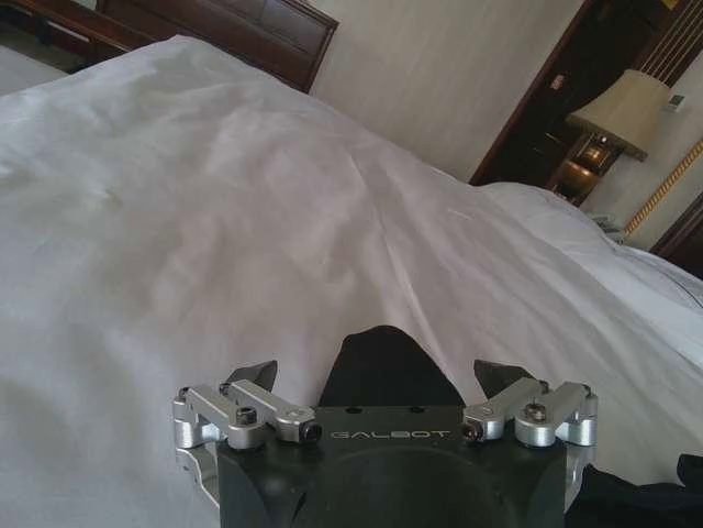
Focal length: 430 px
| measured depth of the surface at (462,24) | 2.98 metres |
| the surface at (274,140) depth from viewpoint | 0.65 metres |
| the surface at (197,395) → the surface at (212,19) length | 2.66 metres |
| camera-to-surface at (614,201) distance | 2.29 metres |
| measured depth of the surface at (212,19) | 2.31 metres |
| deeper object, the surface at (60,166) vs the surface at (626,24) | The surface at (626,24) |
